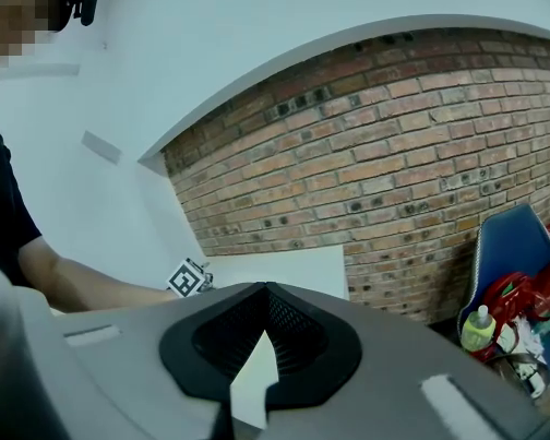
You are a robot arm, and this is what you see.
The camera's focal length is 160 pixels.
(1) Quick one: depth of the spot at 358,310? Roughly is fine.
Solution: The depth of the spot at 358,310 is 8 cm.
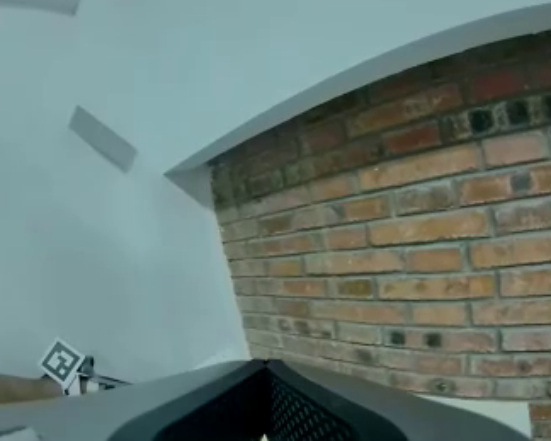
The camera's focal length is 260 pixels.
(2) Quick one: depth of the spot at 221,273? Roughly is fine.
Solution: The depth of the spot at 221,273 is 82 cm.
